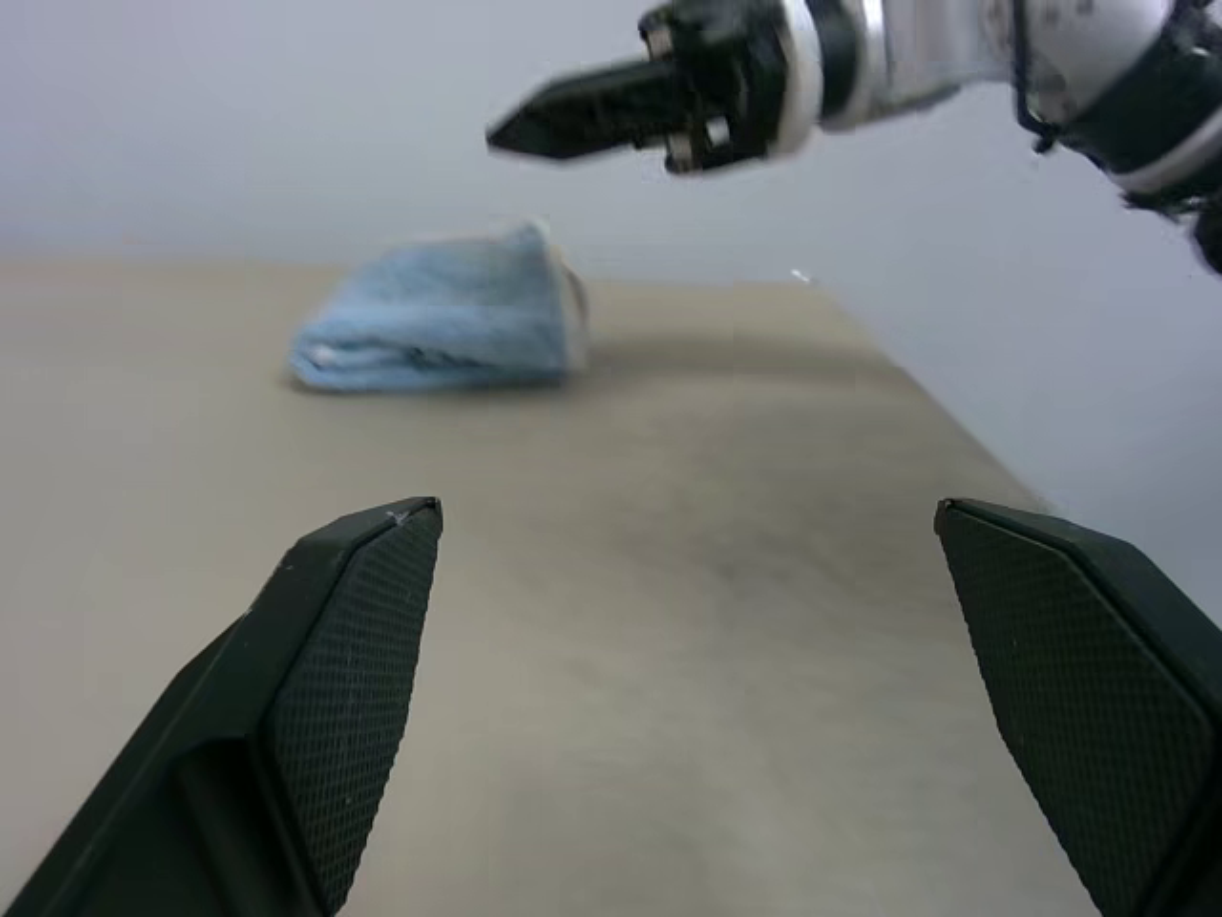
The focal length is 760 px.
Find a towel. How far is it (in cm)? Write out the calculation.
Position in the image: (443, 310)
Endpoints: (310, 319), (585, 299)
Span in pixels = √((585 − 310)² + (319 − 299)²) = 276 px
Actual span ≈ 13.9 cm
Distance = focal length × actual span / span in pixels = 760 × 13.9 / 276 = 38.3 cm
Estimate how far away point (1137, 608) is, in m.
0.067
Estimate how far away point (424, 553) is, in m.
0.096
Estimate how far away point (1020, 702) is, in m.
0.083
